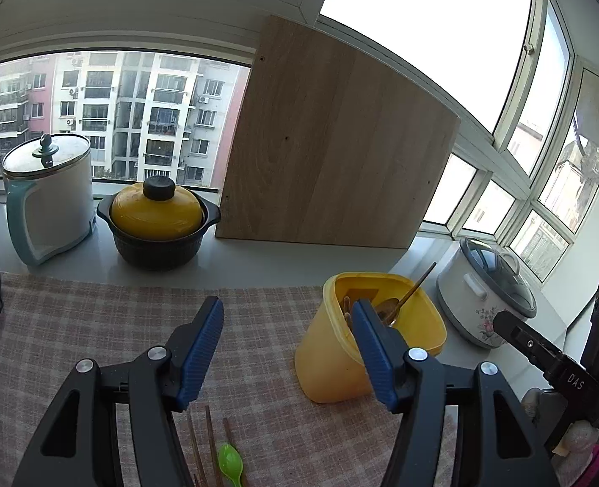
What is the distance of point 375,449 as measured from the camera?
0.797 ft

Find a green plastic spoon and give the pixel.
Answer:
(231, 472)

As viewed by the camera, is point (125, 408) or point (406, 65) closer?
point (125, 408)

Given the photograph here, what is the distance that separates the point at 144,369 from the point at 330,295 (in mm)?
200

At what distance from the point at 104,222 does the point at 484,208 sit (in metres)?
1.523

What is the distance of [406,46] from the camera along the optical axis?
0.476m

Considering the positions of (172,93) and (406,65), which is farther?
(406,65)

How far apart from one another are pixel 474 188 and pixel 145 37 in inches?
45.09

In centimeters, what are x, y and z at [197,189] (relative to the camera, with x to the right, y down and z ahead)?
(-22.5, -11.9, 53.9)

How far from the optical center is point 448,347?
440mm

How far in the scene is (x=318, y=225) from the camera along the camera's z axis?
553mm

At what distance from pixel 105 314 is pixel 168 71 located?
43.3 centimetres

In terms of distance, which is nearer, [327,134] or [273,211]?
[327,134]

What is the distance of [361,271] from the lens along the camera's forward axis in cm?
55.8

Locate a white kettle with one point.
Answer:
[46,197]

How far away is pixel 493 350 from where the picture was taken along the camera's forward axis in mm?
478

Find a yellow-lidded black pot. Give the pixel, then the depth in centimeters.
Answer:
(156, 227), 31.4 centimeters

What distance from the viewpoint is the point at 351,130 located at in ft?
1.507

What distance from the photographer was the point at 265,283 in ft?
1.407

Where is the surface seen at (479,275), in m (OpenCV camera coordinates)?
(0.362, 0.066, 0.429)

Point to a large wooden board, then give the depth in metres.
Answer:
(335,147), 0.465 metres
